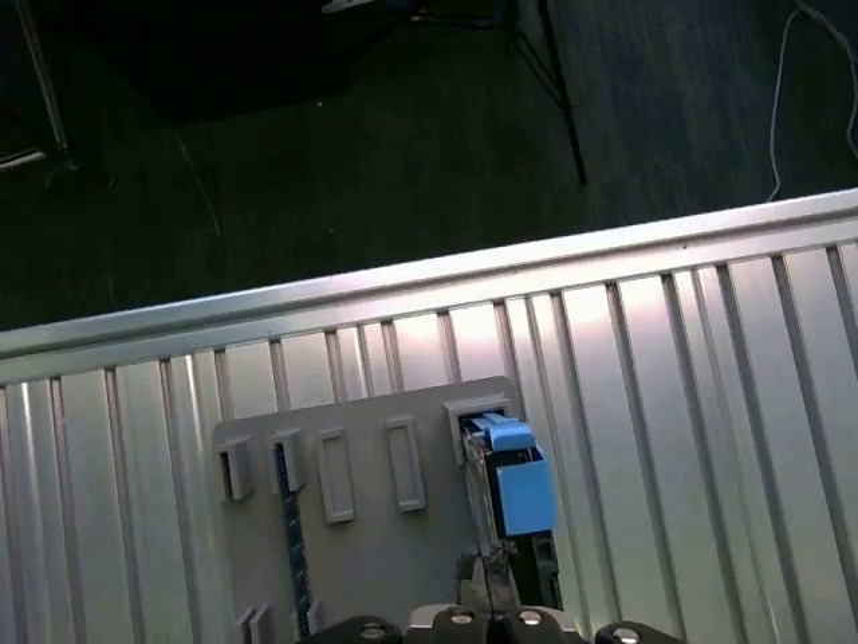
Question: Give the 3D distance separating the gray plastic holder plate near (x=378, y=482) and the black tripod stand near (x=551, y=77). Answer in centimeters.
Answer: 103.8

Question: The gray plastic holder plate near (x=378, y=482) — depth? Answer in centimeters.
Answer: 34.9

